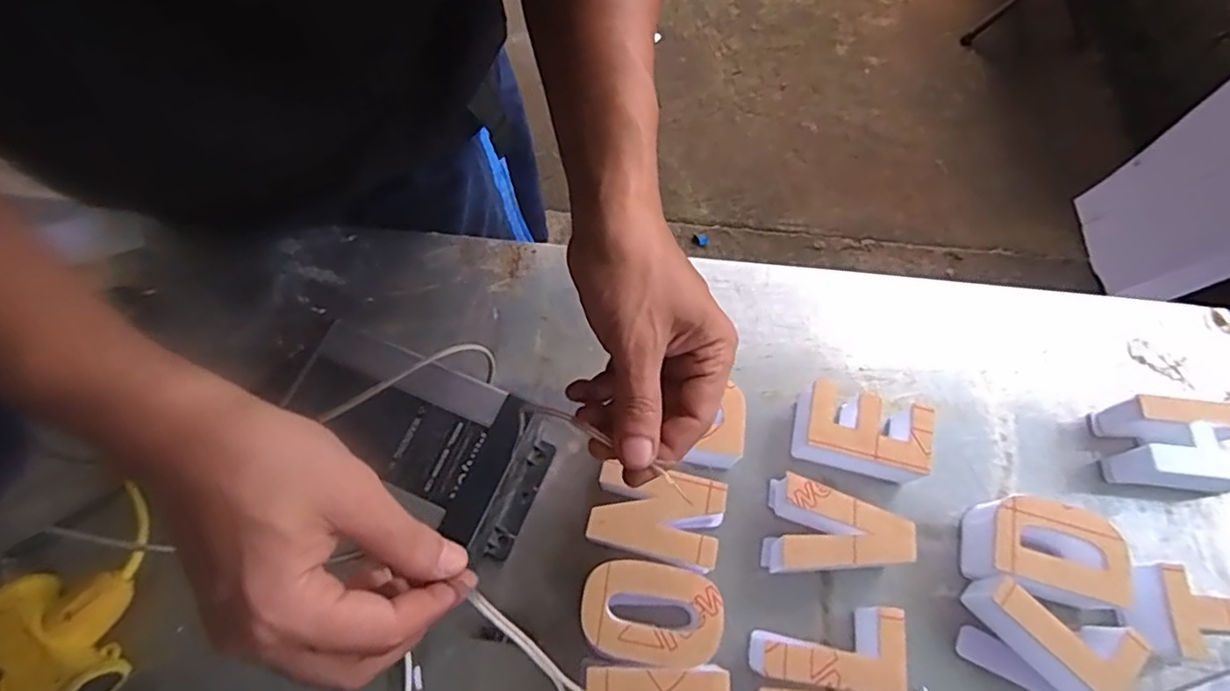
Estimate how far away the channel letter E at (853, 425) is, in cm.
46.3
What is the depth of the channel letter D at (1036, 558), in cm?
43.2
